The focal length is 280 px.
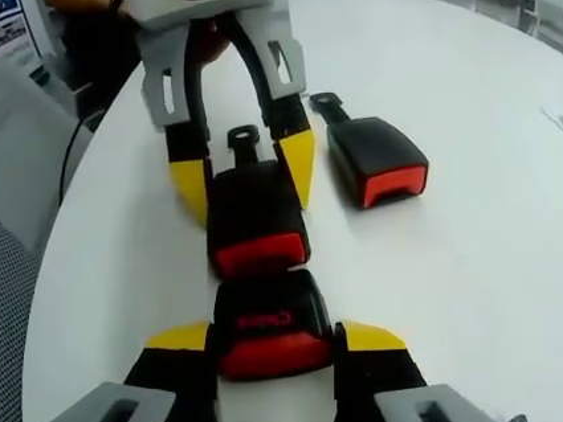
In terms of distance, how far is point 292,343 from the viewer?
0.107 metres

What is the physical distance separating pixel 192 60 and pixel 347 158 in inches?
4.53

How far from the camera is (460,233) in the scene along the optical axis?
15.7 cm

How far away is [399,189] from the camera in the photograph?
16.8cm

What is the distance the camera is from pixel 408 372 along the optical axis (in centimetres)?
6.9

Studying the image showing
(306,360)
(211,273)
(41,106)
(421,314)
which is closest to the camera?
(306,360)

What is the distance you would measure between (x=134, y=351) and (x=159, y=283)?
46 millimetres

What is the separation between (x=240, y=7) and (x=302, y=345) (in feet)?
0.544

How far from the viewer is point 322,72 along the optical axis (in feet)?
1.113

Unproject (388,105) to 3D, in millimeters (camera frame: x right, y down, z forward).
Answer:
(116, -112, 269)

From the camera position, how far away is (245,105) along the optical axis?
0.296 meters

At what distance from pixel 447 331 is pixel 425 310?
0.018m

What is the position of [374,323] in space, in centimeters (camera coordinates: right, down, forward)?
(4.8, 5.8, 13.0)

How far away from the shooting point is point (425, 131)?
23.4cm

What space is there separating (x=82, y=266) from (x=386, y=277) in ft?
0.691

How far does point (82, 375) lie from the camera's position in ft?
0.376

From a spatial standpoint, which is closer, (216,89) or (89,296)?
(89,296)

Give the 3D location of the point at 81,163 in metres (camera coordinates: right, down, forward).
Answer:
(-0.242, -0.057, 0.273)

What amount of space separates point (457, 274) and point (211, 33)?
21.6 centimetres

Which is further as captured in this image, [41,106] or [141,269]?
[41,106]

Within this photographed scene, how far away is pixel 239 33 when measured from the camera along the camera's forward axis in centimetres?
13.8

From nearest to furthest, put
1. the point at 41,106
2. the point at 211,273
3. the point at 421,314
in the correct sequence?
1. the point at 421,314
2. the point at 211,273
3. the point at 41,106
